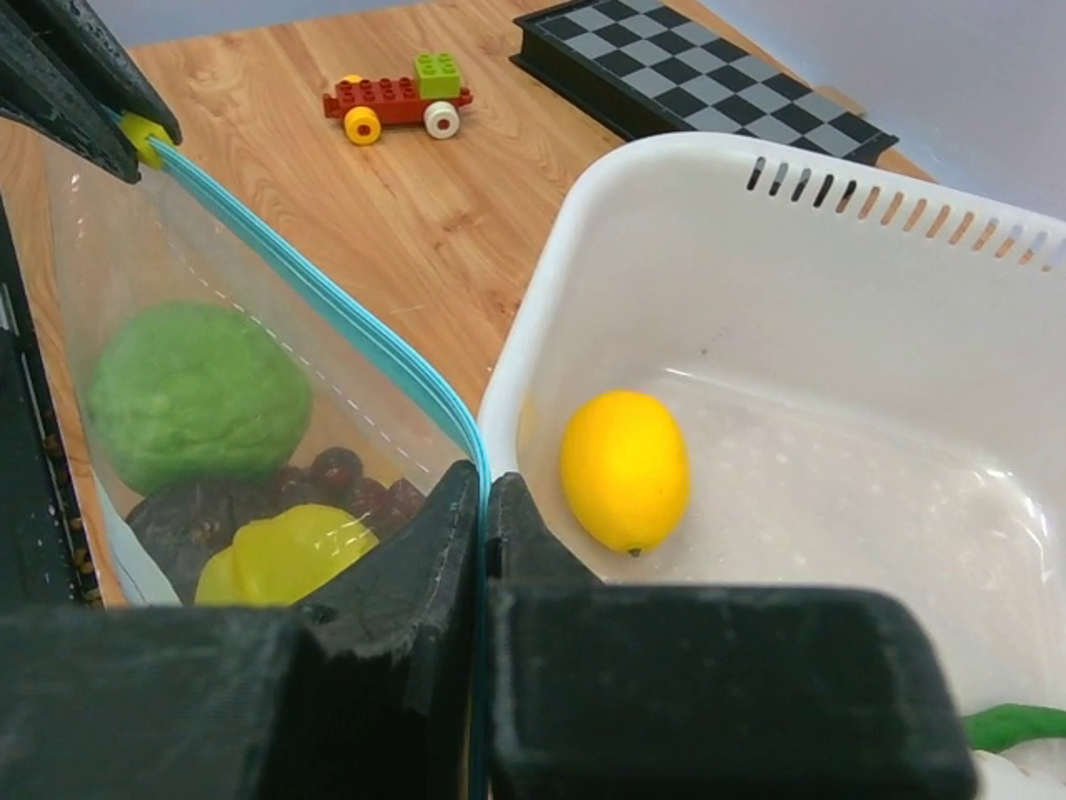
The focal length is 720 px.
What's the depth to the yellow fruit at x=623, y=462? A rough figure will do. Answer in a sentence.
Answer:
Relative to the camera, the yellow fruit at x=623, y=462 sits at a depth of 14 inches.
